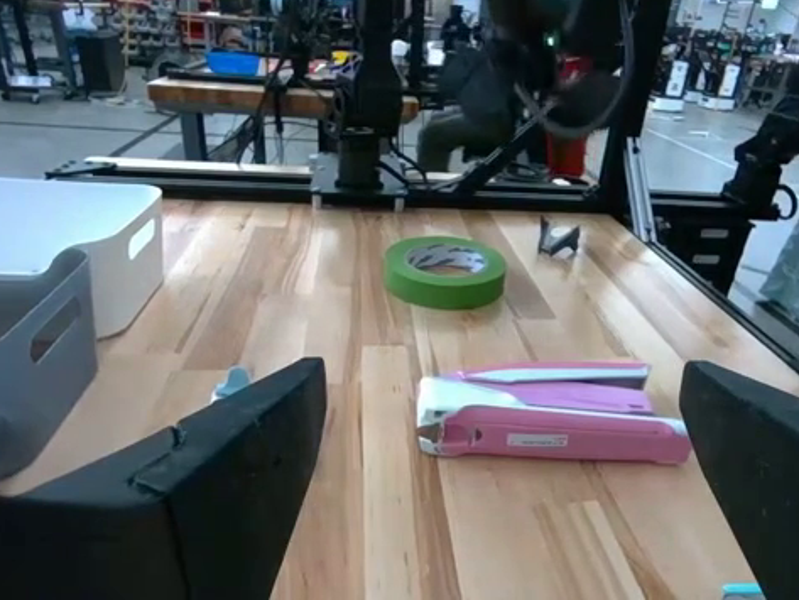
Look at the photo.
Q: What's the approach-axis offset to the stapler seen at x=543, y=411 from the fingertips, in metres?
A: 0.193 m.
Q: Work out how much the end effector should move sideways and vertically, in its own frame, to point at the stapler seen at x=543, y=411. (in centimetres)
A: 3.8 cm to the right; 12.1 cm down.
